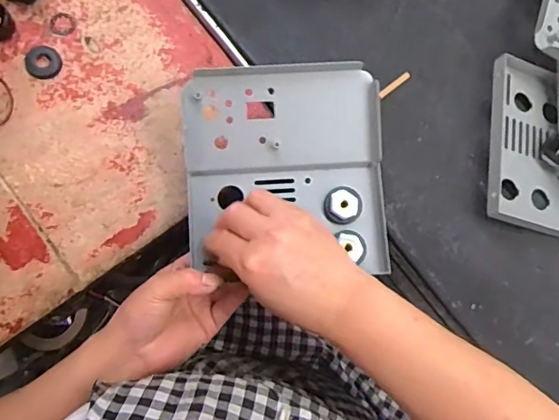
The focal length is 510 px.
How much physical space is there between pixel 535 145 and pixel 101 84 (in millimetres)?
408

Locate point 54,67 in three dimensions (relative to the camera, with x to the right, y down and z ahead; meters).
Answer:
(-0.208, -0.132, 0.470)

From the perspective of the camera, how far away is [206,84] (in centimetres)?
40.7

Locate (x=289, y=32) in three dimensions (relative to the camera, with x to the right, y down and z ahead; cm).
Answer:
(1.0, -17.1, 49.0)

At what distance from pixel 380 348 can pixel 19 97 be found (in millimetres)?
383

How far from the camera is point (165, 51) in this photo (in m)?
0.49

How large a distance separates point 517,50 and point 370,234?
258 mm

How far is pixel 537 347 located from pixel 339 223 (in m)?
0.21

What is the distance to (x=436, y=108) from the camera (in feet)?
1.59

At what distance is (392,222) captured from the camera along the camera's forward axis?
17.80 inches

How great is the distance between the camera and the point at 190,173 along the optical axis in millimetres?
416

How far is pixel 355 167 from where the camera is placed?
16.88 inches

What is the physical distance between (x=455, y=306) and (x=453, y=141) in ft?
0.50

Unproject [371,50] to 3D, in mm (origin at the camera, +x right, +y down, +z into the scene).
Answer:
(89, -154, 491)

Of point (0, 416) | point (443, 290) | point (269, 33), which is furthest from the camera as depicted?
point (269, 33)

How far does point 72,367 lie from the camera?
0.39 m

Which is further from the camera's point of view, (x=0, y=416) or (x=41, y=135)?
(x=41, y=135)

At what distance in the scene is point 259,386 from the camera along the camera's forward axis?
0.35 metres

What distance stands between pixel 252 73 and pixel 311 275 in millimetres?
175

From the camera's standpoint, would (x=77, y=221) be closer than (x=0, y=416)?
No

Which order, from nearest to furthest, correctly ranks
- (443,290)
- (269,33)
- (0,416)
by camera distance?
(0,416) < (443,290) < (269,33)

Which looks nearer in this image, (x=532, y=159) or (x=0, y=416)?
(x=0, y=416)

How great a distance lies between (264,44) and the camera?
48.7cm
